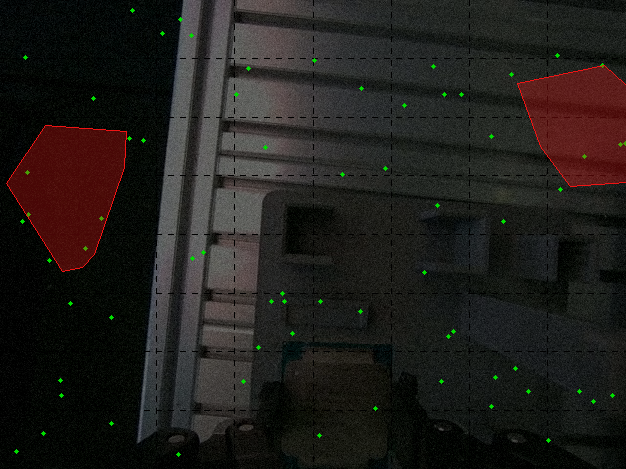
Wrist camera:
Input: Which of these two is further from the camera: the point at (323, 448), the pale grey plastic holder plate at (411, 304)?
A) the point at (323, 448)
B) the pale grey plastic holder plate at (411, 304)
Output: B
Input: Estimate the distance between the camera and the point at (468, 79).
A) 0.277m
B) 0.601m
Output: A
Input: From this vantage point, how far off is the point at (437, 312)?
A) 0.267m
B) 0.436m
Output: A
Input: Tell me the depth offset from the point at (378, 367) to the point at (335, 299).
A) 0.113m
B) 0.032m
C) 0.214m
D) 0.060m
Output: A
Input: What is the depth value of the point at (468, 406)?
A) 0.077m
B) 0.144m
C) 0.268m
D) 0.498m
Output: C
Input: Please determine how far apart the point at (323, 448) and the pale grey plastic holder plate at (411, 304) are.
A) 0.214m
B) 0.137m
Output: B
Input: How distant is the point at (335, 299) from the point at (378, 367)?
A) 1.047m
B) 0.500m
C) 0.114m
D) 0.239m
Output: C
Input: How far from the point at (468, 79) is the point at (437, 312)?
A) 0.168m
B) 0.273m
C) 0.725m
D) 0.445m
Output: A
